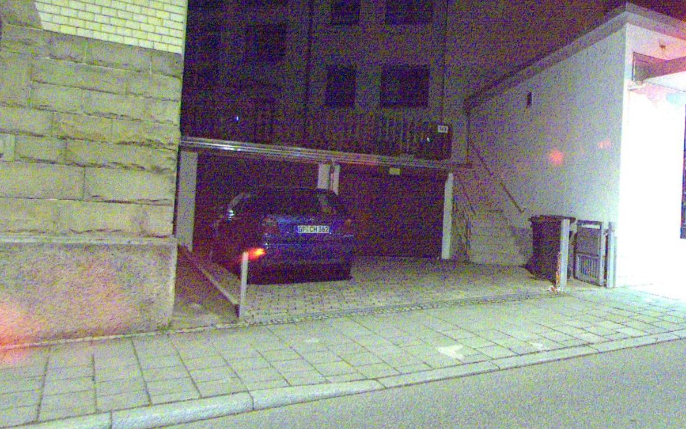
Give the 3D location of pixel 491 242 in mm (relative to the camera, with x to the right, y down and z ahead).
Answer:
(3270, 608, 12163)

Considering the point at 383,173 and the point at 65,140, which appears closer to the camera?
the point at 65,140

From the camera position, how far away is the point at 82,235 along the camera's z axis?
5656 mm

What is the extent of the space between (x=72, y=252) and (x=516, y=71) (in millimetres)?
10051

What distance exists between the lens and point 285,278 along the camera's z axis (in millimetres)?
8566

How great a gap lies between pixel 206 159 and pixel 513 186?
265 inches

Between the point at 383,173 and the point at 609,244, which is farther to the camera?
the point at 383,173

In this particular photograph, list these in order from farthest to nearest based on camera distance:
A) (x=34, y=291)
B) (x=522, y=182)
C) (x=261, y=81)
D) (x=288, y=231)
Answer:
(x=261, y=81), (x=522, y=182), (x=288, y=231), (x=34, y=291)

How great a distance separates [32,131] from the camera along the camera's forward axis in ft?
18.2

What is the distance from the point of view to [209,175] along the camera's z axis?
12582 mm

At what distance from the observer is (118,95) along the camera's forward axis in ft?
18.8

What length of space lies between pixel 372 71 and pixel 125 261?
14.2 meters

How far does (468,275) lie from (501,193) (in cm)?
464

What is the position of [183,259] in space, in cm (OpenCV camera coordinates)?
(-261, 72, 1005)

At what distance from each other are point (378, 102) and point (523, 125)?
293 inches

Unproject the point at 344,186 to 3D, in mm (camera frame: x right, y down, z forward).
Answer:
(81, -625, 13104)

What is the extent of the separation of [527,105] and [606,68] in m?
3.19

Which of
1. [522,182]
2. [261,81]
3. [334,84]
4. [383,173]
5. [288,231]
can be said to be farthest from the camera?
[334,84]

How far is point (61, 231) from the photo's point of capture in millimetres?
5673

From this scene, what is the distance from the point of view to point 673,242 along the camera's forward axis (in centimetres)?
890

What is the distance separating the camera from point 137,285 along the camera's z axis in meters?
5.82

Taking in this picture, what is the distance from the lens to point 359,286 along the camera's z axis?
816 cm
